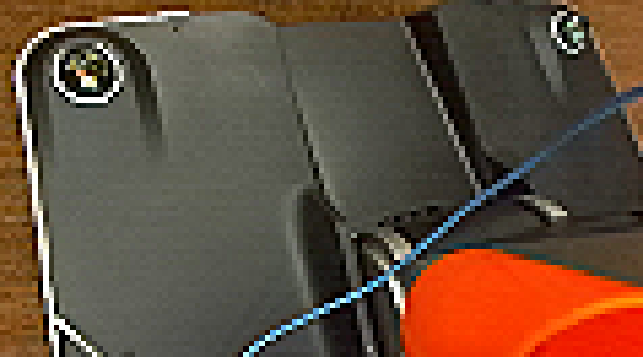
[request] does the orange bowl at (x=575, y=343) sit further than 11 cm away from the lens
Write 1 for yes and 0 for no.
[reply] 1
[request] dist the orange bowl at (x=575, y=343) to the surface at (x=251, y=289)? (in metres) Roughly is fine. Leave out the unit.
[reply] 0.28
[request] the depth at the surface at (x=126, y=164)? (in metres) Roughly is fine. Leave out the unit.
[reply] 0.41
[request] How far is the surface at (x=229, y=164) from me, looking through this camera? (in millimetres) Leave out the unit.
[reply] 433
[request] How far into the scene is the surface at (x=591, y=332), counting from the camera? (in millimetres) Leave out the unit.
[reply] 151
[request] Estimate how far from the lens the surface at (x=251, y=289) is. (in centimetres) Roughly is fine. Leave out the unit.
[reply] 40
